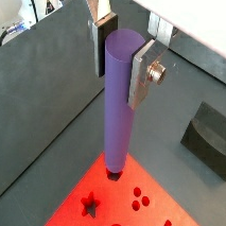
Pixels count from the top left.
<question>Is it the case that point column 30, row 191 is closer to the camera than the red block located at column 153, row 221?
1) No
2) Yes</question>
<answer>1</answer>
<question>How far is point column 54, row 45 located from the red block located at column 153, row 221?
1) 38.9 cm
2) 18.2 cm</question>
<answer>1</answer>
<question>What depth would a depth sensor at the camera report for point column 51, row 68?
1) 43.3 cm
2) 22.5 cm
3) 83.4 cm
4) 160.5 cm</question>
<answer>1</answer>
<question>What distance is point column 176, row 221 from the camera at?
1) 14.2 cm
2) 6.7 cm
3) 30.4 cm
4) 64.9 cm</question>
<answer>3</answer>
